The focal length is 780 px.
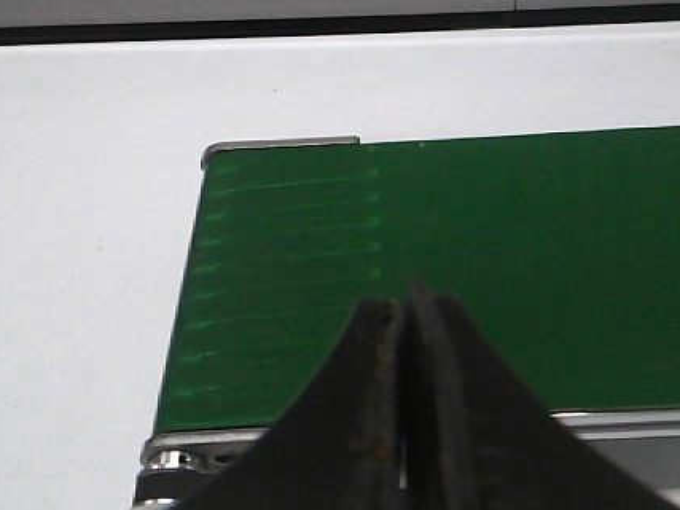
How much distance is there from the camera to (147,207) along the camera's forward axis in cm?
47.2

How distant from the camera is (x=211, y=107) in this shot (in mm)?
524

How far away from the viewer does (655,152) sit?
370mm

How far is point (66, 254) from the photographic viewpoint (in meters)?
0.455

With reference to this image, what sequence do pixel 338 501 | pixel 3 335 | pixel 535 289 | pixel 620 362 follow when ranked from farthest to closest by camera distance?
pixel 3 335, pixel 535 289, pixel 620 362, pixel 338 501

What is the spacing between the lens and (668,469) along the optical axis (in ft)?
1.139

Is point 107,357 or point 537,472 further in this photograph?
point 107,357

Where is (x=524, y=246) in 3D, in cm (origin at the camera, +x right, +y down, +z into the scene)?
(8.2, -0.4, 34.4)

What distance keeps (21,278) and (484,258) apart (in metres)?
0.259

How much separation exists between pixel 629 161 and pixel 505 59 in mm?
188

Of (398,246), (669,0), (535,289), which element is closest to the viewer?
(535,289)

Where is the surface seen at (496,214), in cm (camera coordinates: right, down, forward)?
(7.2, -1.8, 35.6)

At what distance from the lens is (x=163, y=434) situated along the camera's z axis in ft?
1.004

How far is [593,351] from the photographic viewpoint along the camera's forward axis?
30.8 cm

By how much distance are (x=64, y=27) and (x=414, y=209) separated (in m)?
0.359

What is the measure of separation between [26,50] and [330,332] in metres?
0.379

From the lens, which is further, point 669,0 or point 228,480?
point 669,0

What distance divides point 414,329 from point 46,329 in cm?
35.4

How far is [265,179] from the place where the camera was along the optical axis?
383 millimetres

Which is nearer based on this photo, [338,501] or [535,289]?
[338,501]

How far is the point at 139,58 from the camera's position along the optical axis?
0.565 meters

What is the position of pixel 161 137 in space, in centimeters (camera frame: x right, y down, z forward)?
(-11.5, -7.6, 50.9)
